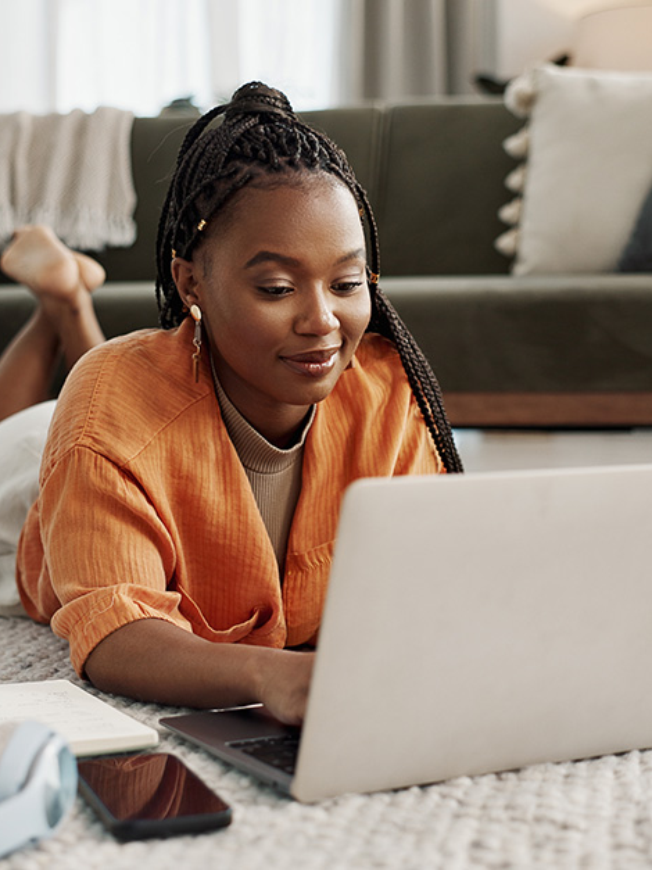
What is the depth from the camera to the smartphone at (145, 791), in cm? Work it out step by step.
Opposite edges: (78, 761), (230, 822)
True span across the view: about 10.0 cm
Span in the image = sqrt((230 - 78)^2 + (822 - 761)^2) = 164 px
Focal length: about 1090 px
Distance from the camera = focal length * true span / span in the image = 1090 * 10.0 / 164 = 66.5 cm
